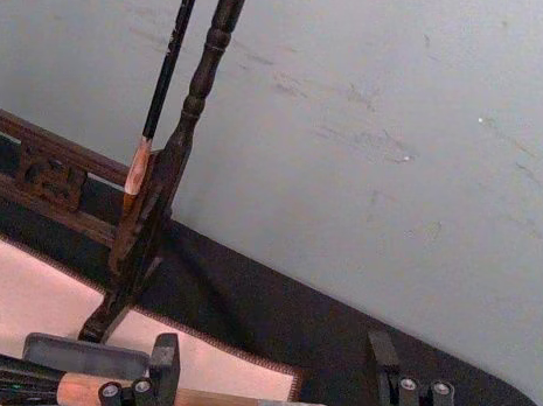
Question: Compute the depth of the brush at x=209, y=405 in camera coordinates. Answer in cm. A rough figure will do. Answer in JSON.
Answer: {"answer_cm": 18}

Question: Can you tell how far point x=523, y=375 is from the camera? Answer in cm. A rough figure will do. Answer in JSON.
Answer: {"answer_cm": 44}

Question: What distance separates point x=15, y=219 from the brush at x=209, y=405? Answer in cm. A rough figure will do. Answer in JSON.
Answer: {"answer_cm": 27}

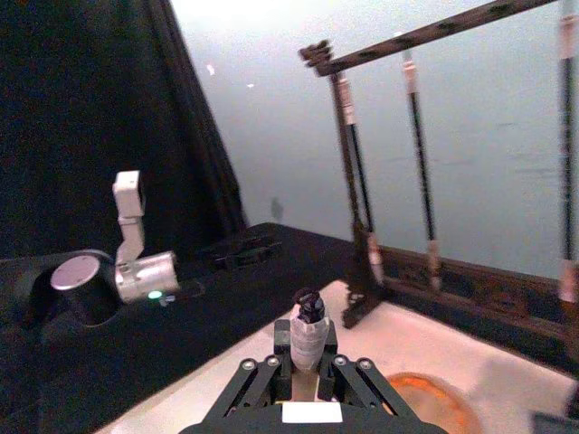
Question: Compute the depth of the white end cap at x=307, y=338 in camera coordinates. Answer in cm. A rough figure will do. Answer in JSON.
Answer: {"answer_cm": 13}

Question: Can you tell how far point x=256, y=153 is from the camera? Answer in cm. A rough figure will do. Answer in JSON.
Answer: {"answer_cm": 95}

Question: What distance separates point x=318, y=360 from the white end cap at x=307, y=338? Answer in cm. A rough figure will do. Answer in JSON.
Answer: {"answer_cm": 2}

